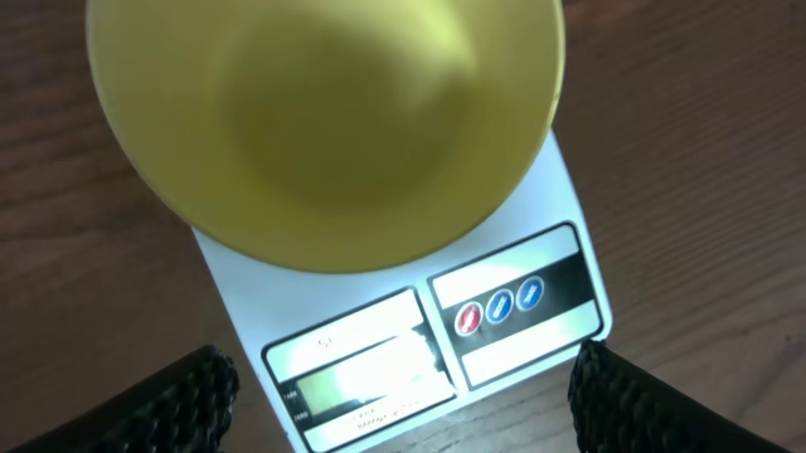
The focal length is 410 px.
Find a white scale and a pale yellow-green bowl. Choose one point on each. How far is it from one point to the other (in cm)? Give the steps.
White scale: at (382, 346), depth ≈ 17.0 cm
Pale yellow-green bowl: at (331, 123), depth ≈ 14.6 cm
Offset in the image plane ≈ 8.8 cm
Depth offset = 17.0 − 14.6 = 2.4 cm
Distance = √(offset in the image plane² + depth offset²) = √(8.8² + 2.4²) = 9.1 cm
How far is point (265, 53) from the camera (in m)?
0.138
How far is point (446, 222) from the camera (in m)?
0.115
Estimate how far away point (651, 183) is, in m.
0.200
